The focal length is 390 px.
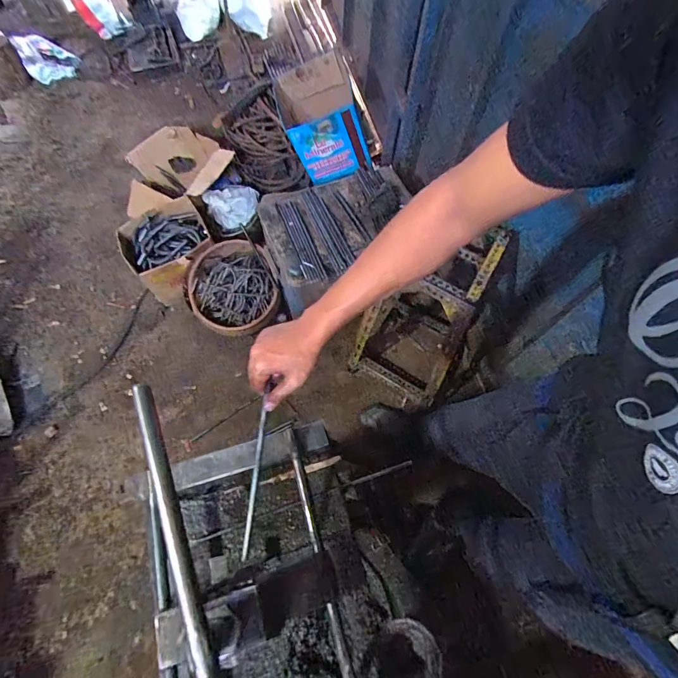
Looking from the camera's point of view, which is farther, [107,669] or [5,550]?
[5,550]

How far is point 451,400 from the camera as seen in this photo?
56.40 inches

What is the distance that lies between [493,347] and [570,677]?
0.93m

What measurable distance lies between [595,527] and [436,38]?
1.33 m

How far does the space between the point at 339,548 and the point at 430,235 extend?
475mm

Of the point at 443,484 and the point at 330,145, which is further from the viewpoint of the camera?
the point at 330,145

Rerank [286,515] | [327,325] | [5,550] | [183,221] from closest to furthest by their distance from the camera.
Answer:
[327,325] → [286,515] → [5,550] → [183,221]

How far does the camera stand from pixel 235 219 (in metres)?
1.48

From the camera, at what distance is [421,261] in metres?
0.44

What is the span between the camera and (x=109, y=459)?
4.147 feet

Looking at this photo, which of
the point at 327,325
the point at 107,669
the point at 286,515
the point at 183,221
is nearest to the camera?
the point at 327,325

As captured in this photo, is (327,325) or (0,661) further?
(0,661)

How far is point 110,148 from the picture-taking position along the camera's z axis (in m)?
2.06

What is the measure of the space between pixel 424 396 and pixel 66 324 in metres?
1.37

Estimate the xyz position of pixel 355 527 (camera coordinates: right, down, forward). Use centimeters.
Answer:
(5.1, 57.5, 118.3)

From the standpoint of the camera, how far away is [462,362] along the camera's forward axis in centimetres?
138.9

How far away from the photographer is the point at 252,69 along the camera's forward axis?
2.05 m

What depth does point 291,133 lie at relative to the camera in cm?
145.2

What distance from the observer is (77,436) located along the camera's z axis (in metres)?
1.30

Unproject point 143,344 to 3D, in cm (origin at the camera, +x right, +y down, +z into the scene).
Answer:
(-73.2, 2.0, 145.3)

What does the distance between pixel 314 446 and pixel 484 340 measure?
96.1cm

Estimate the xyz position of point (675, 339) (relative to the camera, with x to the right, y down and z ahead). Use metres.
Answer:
(0.205, 0.001, 0.235)

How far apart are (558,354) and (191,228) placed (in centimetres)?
128.6
